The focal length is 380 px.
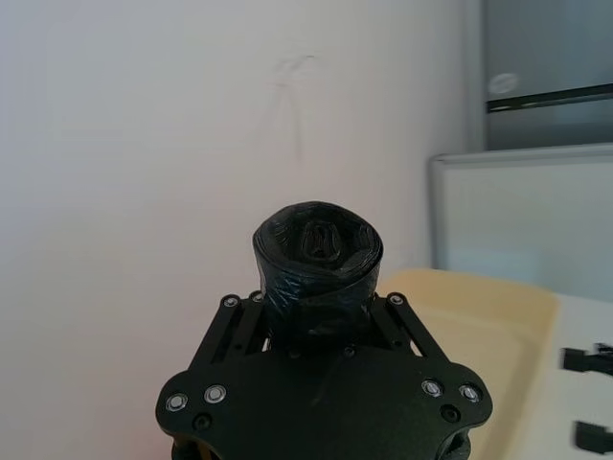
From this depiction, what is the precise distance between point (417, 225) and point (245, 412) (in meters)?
0.813

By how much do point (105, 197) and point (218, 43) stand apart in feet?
0.735

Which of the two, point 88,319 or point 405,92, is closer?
point 88,319

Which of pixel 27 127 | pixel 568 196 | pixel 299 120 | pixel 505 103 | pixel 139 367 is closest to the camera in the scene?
pixel 27 127

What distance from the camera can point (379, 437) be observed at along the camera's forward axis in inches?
3.57

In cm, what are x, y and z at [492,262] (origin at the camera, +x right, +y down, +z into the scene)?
(42.3, 6.3, 85.8)

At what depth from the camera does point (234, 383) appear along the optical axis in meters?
0.105

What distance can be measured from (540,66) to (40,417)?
114.2cm

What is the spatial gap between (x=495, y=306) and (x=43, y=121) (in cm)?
62.6

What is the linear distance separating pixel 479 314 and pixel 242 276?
0.388 meters

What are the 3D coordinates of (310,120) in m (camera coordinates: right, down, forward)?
(0.005, -0.172, 0.569)

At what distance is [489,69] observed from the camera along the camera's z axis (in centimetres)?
97.5

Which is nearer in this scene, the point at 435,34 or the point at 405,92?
the point at 405,92

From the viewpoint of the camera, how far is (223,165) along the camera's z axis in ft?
1.500

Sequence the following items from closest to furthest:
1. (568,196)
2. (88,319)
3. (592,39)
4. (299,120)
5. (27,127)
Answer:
(27,127) → (88,319) → (299,120) → (568,196) → (592,39)

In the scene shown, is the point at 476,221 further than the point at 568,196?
Yes

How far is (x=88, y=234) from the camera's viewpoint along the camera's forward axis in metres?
0.350

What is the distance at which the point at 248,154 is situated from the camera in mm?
485

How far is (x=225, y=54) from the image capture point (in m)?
0.448

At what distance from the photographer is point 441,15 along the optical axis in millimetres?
871

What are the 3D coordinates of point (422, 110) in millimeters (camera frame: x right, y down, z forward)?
(258, -275, 839)

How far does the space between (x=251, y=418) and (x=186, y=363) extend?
0.379 m

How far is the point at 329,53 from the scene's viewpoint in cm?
59.1
